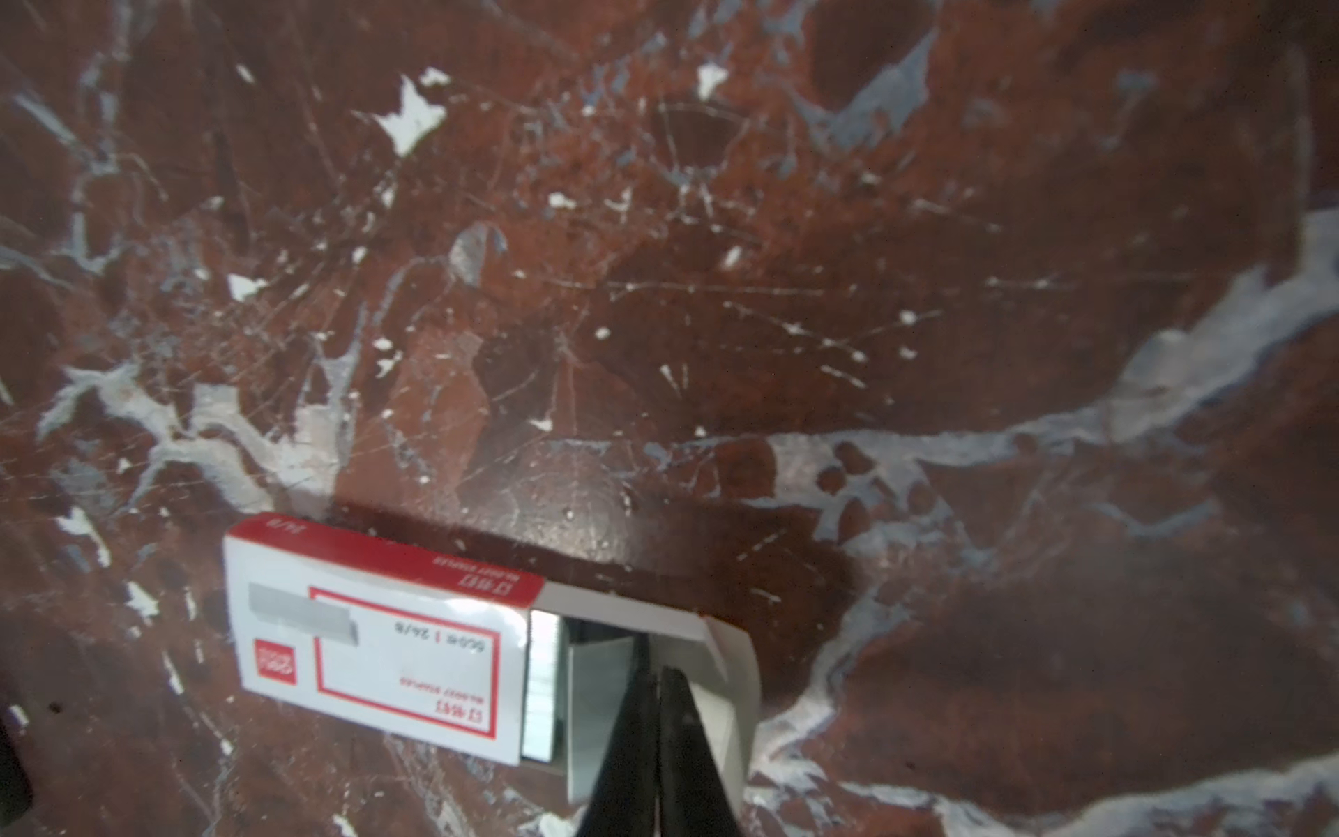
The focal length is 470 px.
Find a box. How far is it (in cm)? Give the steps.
Position in the image: (476, 658)
Opposite edges: (228, 608), (752, 736)
Size in pixels = √((752 - 228)² + (736 - 608)²) = 539 px
Real size ≈ 11.8 cm
Depth = focal length × real size / size in pixels = 470 × 11.8 / 539 = 10.3 cm
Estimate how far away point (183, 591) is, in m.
0.124
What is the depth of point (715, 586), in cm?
9.6
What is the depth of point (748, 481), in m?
0.089
